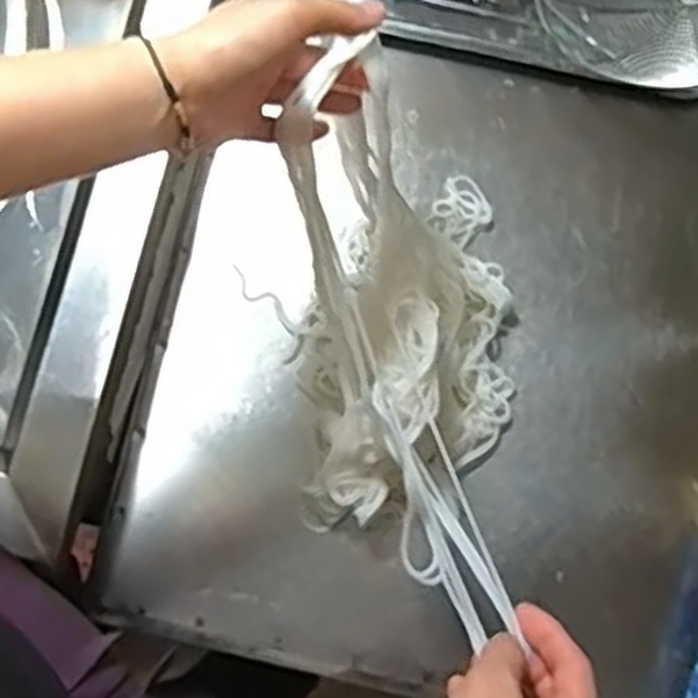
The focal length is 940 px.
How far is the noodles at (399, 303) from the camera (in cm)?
56.1
